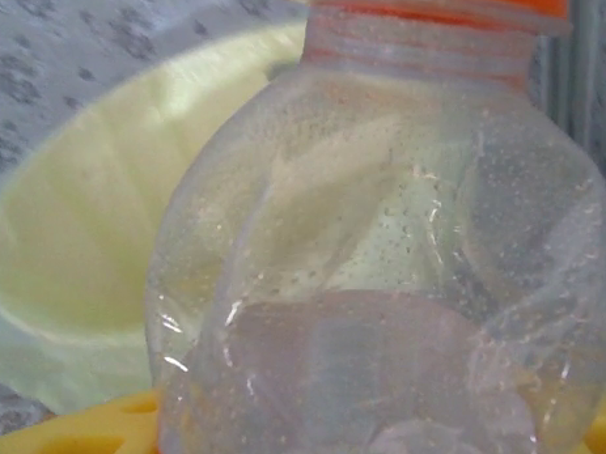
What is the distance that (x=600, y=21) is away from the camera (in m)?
0.505

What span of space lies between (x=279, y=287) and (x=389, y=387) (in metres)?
0.019

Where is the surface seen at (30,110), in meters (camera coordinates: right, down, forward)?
(-0.261, -0.112, 0.502)

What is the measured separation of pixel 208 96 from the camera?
1.312 feet

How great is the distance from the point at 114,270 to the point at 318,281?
1.135 feet

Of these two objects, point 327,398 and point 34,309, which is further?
point 34,309

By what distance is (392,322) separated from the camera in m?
0.066

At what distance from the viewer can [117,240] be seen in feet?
1.274

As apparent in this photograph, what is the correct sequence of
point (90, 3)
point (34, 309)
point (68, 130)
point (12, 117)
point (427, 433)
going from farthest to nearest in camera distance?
point (12, 117)
point (90, 3)
point (68, 130)
point (34, 309)
point (427, 433)

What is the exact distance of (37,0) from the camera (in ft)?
1.450

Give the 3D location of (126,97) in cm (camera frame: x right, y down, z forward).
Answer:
(-12.8, -9.4, 37.6)

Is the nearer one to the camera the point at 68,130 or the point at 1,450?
the point at 1,450

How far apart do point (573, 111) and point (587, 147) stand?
54 millimetres

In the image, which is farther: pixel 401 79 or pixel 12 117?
pixel 12 117

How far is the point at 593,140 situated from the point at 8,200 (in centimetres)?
61.9

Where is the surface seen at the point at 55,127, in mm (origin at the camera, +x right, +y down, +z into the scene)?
(-244, -99, 517)

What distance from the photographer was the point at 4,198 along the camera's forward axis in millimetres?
309

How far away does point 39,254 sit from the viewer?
1.035 feet

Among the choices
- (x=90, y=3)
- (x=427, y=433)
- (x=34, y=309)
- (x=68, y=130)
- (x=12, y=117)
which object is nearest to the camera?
(x=427, y=433)

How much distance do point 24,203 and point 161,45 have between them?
23.2 cm

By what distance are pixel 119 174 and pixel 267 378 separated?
13.86 inches

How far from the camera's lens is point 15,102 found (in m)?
0.494

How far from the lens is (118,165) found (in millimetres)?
383
